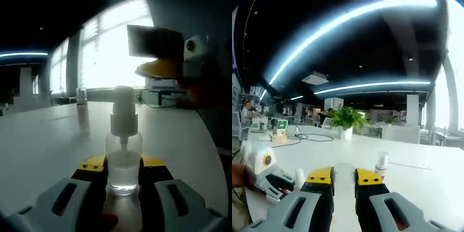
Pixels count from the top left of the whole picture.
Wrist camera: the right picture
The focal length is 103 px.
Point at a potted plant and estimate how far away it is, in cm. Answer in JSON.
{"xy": [345, 118], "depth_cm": 89.7}
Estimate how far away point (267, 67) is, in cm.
260.2
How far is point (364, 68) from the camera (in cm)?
293.6
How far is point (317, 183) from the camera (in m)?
0.07
